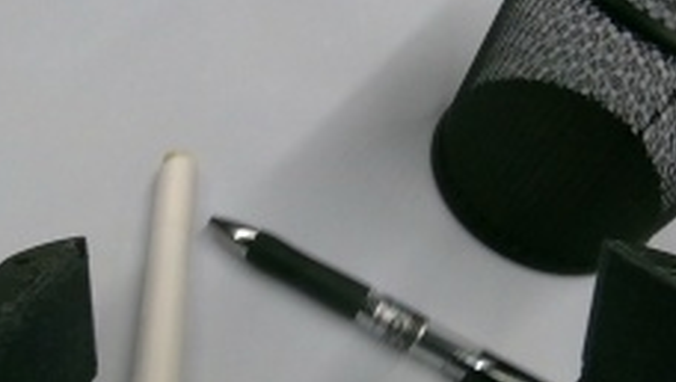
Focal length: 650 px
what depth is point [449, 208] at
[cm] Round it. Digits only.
23

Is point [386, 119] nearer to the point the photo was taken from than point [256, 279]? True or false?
False

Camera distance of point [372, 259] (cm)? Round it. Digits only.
21

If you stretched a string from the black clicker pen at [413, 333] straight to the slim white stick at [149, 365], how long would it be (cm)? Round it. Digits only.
8

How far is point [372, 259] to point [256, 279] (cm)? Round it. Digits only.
4

